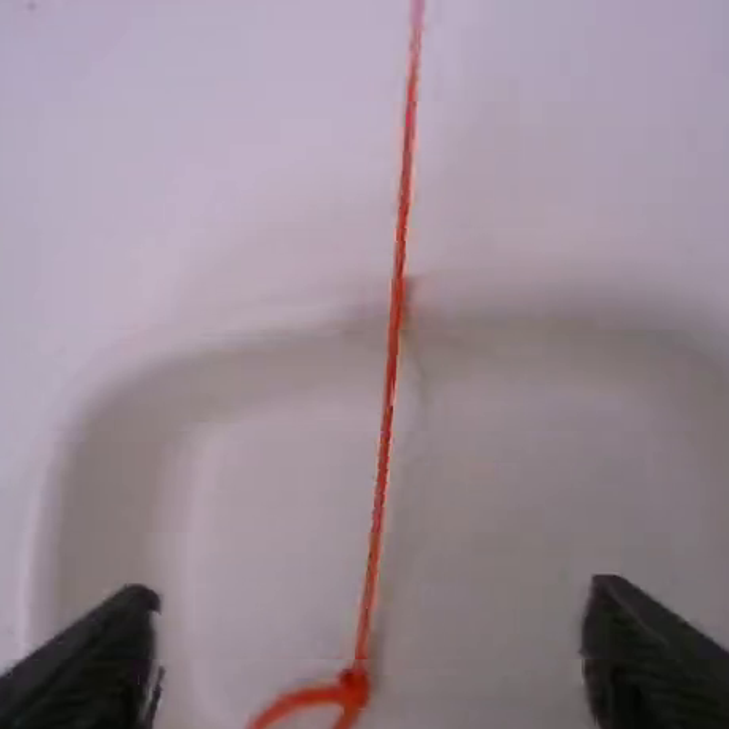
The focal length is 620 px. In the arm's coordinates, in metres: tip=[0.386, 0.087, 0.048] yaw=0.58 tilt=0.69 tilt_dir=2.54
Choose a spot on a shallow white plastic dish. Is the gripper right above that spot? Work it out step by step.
Shallow white plastic dish: at (580, 439)
Spot straight below the gripper: (463, 562)
Error right in the picture ≈ 0.033 m
Error up in the picture ≈ 0.032 m
Picture right, in the arm's axes = (cos(yaw), sin(yaw)) = (cos(0.58), sin(0.58)) = (0.836, 0.548)
Picture up, in the arm's axes = (-sin(yaw), cos(yaw)) = (-0.548, 0.836)
Move = error right × picture right + error up × picture up = 0.033 × (0.836, 0.548) + 0.032 × (-0.548, 0.836) = (0.010, 0.045) m
New position = tip + move = (0.386, 0.087) + (0.010, 0.045) = (0.396, 0.132) m
Distance to move = √(0.010² + 0.045²) = 0.046 m
Lined up (within 0.02 m)? 0.046 ≥ 0.02, so no
